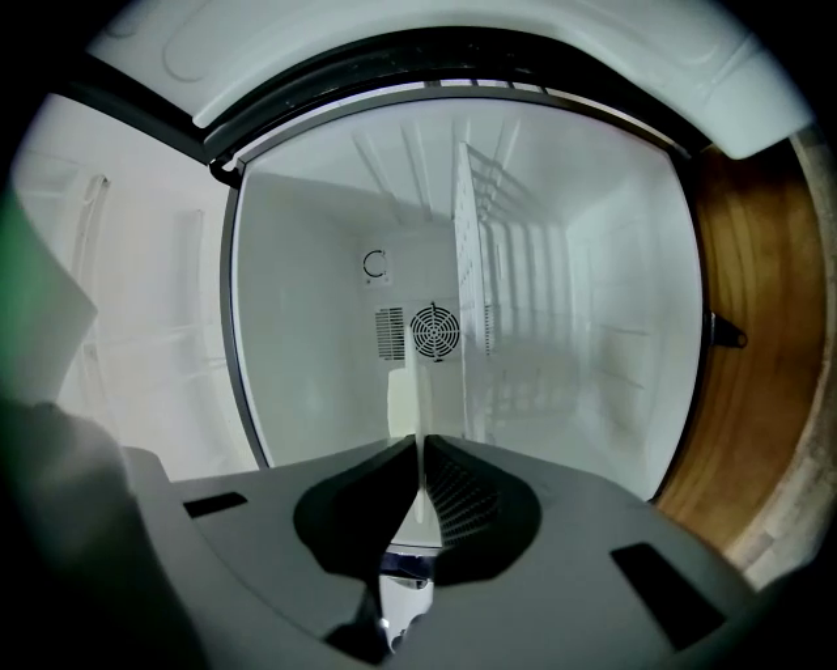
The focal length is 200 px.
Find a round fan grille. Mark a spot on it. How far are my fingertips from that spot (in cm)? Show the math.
Where the fingertips would meet: at (407, 428), depth: about 10.7 cm
Round fan grille: at (432, 331), depth: about 34.1 cm
Ahead = object depth - fingertip depth = 34.1 - 10.7 = 23.4 cm
Right of the fingertips: about 2.9 cm
Down from the fingertips: about -5.9 cm
Straight-line distance = sqrt(ahead^2 + right^2 + down^2) = sqrt(23.4^2 + 2.9^2 + (-5.9)^2) = 24.3 cm
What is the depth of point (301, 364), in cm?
22.7
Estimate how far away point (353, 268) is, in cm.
34.0
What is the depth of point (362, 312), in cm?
35.2
